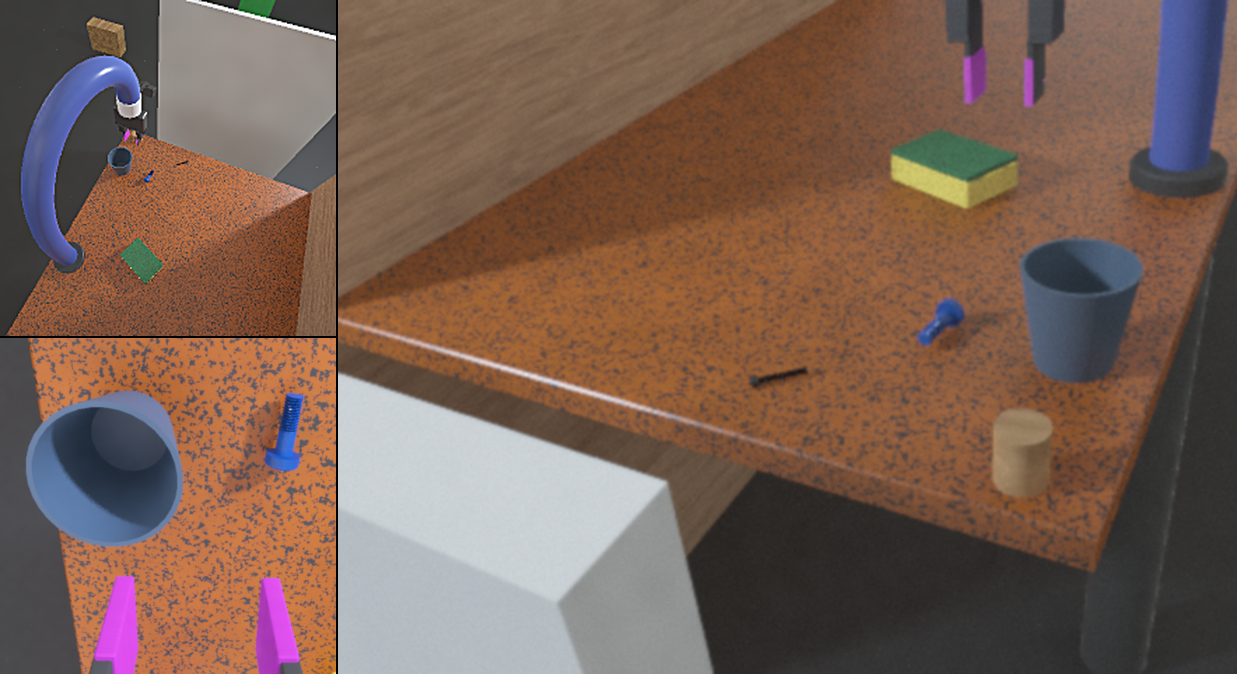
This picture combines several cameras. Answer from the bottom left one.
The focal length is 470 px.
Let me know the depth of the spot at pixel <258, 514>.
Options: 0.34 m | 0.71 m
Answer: 0.34 m
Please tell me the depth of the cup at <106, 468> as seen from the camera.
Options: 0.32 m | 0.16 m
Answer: 0.32 m
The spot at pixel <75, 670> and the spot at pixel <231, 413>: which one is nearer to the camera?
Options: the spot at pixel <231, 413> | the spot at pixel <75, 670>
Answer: the spot at pixel <231, 413>
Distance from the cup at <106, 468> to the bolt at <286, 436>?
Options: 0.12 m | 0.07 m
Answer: 0.12 m
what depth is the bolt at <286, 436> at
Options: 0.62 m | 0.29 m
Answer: 0.29 m
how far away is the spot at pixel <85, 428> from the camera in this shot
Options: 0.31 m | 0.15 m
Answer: 0.31 m
